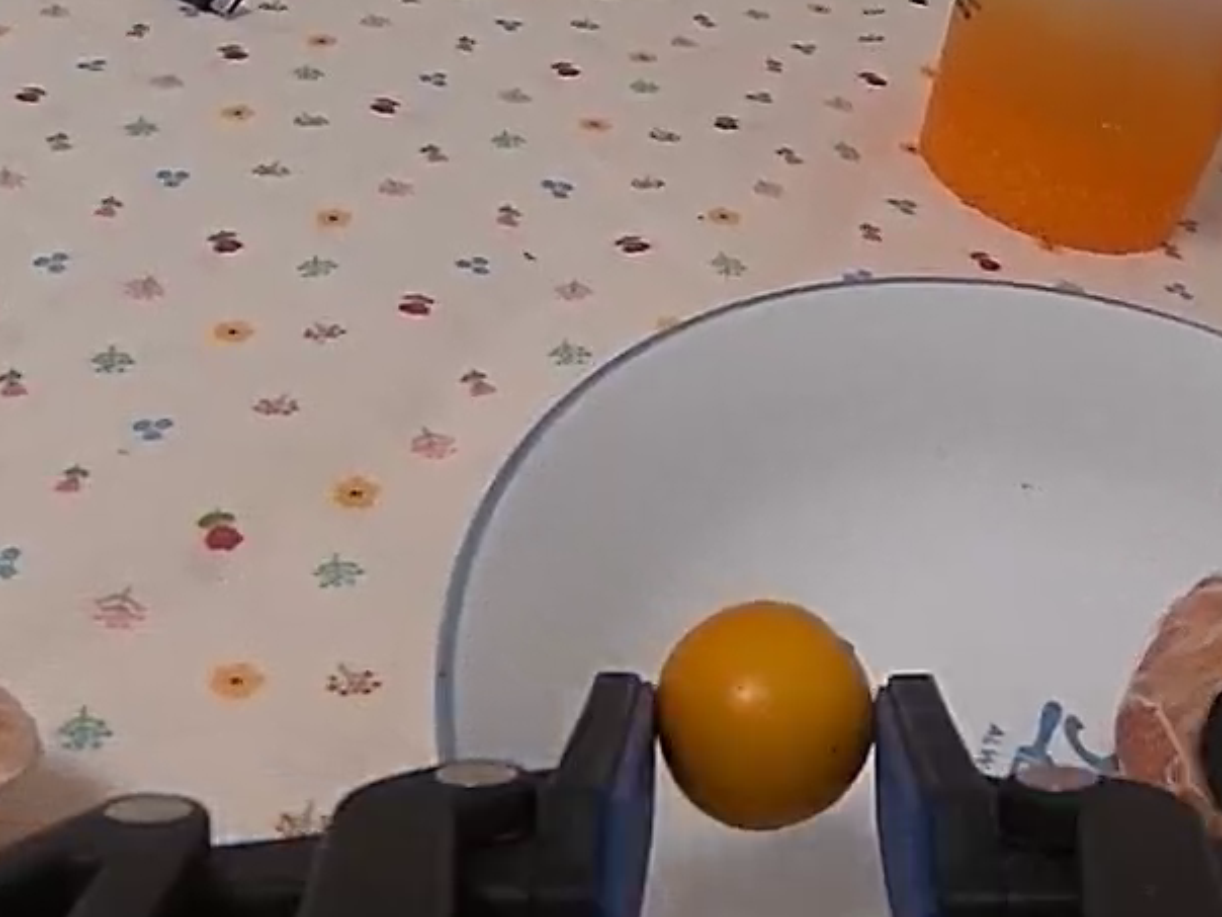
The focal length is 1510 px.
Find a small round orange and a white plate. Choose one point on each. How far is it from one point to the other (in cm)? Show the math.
Small round orange: at (759, 705), depth ≈ 14.5 cm
White plate: at (984, 476), depth ≈ 26.2 cm
Gap in the image plane ≈ 4.0 cm
Depth gap = 26.2 - 14.5 = 11.7 cm
Straight-line distance = √(gap in the image plane² + depth gap²) = √(4.0² + 11.7²) = 12.4 cm
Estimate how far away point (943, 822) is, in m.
0.11
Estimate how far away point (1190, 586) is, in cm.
23.7
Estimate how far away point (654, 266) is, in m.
0.32
